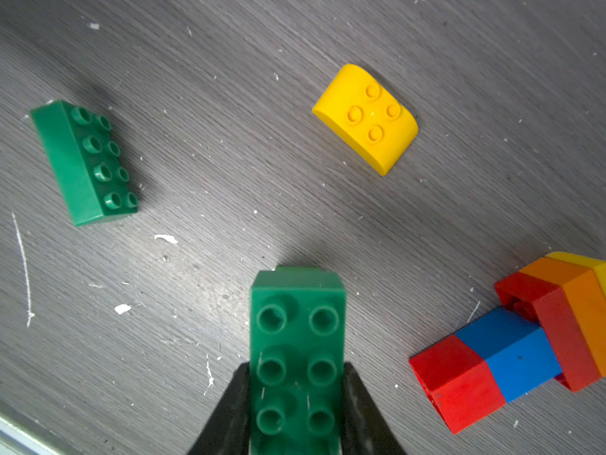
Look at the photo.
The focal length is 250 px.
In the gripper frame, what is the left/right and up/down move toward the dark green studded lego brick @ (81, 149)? left by 0.125 meters, up by 0.062 meters
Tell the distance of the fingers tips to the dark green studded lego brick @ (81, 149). 0.162 meters
